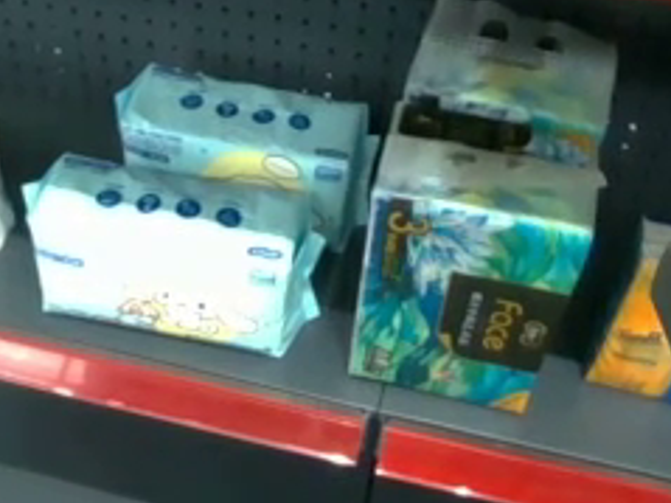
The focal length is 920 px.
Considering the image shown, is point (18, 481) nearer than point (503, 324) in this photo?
No

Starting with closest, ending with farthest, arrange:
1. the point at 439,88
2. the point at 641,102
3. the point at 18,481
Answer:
1. the point at 439,88
2. the point at 641,102
3. the point at 18,481

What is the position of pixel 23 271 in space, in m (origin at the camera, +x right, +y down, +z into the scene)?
(-0.251, 0.016, 0.717)

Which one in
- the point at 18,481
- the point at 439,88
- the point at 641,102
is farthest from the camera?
the point at 18,481

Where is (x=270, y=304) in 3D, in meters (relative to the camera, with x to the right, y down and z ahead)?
(-0.047, 0.038, 0.652)

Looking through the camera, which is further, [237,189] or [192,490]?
[192,490]

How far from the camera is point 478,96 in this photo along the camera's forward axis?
1.983ft

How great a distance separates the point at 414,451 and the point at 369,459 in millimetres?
36

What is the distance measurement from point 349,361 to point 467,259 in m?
0.15

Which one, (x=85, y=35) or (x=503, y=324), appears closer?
(x=503, y=324)

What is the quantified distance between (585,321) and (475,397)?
11.8 cm

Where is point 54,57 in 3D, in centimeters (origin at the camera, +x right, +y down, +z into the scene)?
(-25.5, -17.5, 81.9)

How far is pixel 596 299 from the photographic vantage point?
2.450 feet

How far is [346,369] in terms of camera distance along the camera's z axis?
26.85 inches

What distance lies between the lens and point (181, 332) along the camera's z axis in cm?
68.1

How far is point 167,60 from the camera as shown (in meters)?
0.80

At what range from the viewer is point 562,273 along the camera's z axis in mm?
580

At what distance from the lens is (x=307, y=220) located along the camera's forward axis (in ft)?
2.23

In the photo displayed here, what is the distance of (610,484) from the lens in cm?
64.6

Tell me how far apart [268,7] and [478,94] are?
22.7cm

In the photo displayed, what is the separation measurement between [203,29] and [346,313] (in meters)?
0.27

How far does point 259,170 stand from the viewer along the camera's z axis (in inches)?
28.55

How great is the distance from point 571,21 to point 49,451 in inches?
27.19
